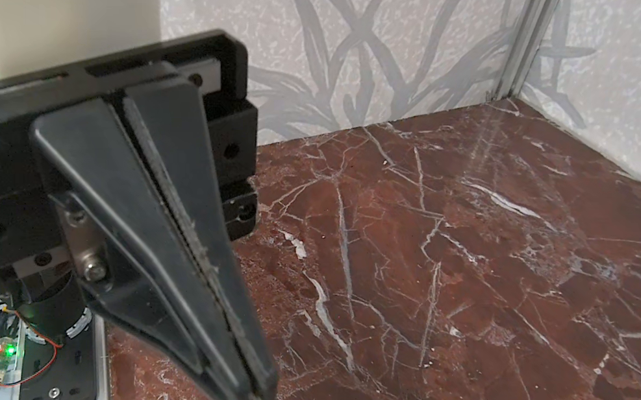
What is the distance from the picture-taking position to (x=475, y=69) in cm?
88.0

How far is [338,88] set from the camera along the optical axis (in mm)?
784

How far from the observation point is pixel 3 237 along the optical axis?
0.113m

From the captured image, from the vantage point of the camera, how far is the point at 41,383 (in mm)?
352

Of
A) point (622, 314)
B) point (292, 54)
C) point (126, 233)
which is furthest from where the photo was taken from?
point (292, 54)

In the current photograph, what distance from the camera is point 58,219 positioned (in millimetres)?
114

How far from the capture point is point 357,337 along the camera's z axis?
45.4 centimetres

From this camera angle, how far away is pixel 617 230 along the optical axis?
62.0cm

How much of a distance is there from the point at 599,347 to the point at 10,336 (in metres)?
0.588

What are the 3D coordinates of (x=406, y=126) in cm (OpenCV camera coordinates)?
(12.4, -10.4, 77.2)

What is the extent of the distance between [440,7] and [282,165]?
0.344 m

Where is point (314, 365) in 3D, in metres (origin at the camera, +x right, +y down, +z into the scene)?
(-0.008, 0.152, 0.422)

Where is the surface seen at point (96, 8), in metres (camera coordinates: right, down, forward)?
(-0.062, -0.050, 0.116)

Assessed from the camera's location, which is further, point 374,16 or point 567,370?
point 374,16

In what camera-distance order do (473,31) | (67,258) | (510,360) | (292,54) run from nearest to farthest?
(67,258)
(510,360)
(292,54)
(473,31)

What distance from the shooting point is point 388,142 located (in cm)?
73.4

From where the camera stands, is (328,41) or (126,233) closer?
(126,233)

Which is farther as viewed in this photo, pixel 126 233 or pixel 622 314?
pixel 622 314

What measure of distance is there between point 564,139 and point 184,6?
58.3 centimetres

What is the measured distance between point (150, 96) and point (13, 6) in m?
0.039

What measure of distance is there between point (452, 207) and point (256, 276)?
10.90 inches

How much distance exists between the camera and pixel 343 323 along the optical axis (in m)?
0.465

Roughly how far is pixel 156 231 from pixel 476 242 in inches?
20.92
